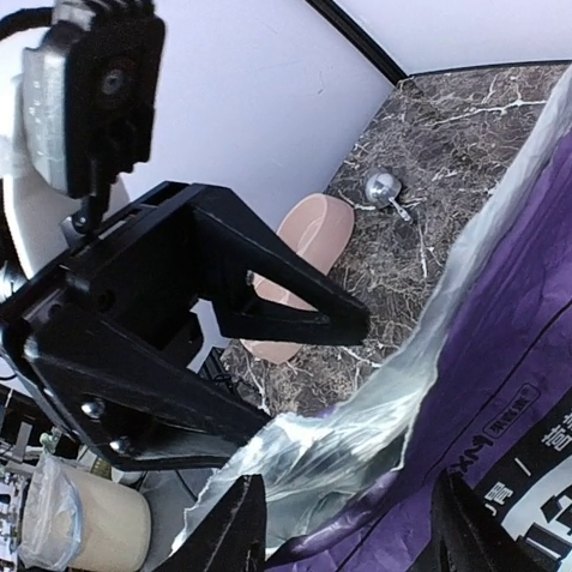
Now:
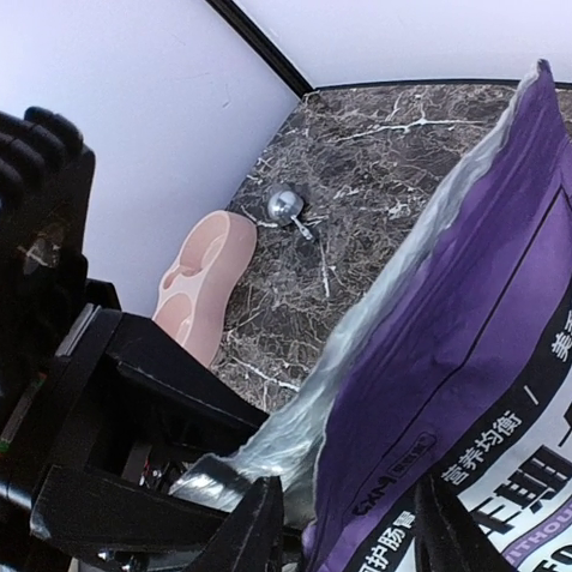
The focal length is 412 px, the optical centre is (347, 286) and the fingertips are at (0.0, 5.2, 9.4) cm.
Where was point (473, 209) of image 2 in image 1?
out of view
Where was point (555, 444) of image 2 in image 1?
out of view
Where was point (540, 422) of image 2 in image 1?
out of view
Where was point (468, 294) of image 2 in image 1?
out of view
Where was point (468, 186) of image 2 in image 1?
out of view
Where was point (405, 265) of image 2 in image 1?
[529, 170]
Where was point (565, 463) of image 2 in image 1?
out of view
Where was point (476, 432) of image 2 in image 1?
out of view
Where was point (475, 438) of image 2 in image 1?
out of view
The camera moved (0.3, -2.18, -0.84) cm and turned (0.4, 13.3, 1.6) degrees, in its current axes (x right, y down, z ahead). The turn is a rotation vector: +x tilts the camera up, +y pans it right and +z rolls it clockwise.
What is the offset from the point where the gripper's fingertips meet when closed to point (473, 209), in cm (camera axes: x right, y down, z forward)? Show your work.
Same point in image 1: out of view, so can't triangulate
Depth by eye: about 9.6 cm
Right of the camera: about 3.1 cm
Down from the camera: about -1.9 cm
From the fingertips = (right, down, depth) - fingertips = (3.1, -1.9, 9.6) - (0.0, 5.2, 9.4) = (3.1, -7.1, 0.2) cm
Is that point where the fingertips would close? no
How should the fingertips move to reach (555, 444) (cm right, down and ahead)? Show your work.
Same point in image 1: out of view, so can't triangulate
Depth by eye: about 13.0 cm
Right of the camera: about 7.6 cm
Down from the camera: about 5.8 cm
From the fingertips = (right, down, depth) - fingertips = (7.6, 5.8, 13.0) - (0.0, 5.2, 9.4) = (7.6, 0.6, 3.6) cm
Is that point where the fingertips would close? no
